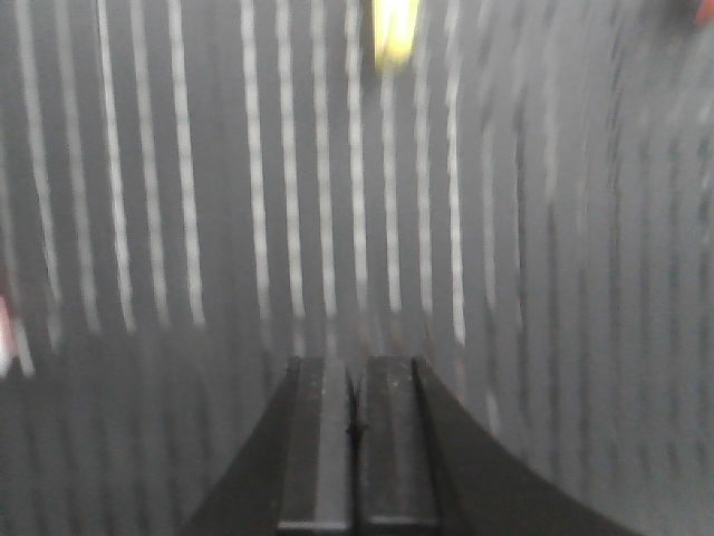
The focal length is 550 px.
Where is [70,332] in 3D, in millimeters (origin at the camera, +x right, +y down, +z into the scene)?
(-134, 38, 263)

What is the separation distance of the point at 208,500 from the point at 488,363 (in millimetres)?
229

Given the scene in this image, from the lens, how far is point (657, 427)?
29.1 cm

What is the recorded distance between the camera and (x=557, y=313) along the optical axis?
0.281 metres

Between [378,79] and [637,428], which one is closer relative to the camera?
[378,79]

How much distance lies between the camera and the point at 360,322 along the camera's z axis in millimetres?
272

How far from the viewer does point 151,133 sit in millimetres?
257

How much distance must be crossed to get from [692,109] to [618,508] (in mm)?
208

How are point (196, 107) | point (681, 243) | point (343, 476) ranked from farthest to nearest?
point (681, 243), point (196, 107), point (343, 476)

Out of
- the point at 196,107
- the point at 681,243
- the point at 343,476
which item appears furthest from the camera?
the point at 681,243

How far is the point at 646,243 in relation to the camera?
0.929ft

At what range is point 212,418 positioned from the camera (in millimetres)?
270

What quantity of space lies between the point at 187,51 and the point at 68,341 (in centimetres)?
14.6

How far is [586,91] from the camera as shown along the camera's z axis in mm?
274

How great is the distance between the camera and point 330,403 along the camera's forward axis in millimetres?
93

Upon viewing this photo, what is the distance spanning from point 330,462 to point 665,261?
26.3cm

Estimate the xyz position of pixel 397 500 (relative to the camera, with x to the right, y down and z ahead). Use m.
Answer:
(0.006, 0.033, 0.073)

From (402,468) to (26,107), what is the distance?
0.253 meters

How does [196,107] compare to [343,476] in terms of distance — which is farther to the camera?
[196,107]

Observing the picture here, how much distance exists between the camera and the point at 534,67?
0.887ft

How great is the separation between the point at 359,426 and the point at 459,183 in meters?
0.198

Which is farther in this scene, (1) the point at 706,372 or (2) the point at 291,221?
(1) the point at 706,372

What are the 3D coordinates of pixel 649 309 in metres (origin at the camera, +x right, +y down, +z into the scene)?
(0.151, 0.030, 0.286)
